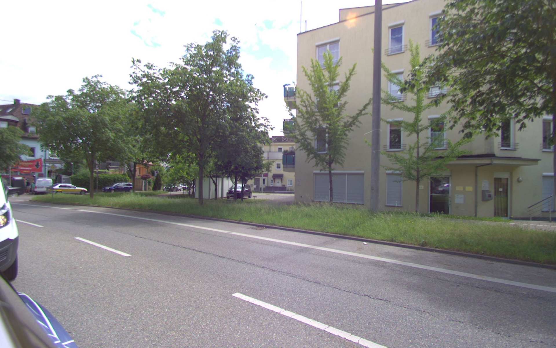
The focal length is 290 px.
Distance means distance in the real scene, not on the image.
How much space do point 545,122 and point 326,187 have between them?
1253 cm

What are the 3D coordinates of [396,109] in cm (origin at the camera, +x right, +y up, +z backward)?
(737, 369, -1732)

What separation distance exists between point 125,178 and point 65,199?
20.3m

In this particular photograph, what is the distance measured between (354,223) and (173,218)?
24.8 ft

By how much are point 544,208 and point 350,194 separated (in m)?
10.3

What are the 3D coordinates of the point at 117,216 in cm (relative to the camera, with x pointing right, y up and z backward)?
(-709, -190, -1311)

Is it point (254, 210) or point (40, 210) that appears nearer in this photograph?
point (254, 210)

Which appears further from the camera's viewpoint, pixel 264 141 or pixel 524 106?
pixel 264 141

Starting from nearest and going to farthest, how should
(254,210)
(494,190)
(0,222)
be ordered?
1. (0,222)
2. (254,210)
3. (494,190)

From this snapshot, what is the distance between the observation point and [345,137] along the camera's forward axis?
53.9ft

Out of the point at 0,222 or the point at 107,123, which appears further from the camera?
the point at 107,123

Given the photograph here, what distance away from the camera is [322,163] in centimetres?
1729

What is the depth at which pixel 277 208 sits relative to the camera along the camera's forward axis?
500 inches

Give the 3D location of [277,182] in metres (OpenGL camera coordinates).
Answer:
(0.67, -1.70, -51.19)

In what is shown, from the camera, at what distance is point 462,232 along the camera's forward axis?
7.68 meters

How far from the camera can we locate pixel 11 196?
14.8ft

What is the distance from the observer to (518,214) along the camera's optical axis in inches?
608

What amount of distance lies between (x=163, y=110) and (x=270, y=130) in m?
5.05

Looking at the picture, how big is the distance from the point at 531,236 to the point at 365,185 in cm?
1145

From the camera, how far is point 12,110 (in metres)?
41.9

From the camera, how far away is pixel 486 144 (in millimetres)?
13871

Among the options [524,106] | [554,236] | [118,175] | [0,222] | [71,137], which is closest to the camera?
[0,222]

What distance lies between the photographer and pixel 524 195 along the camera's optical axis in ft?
51.1
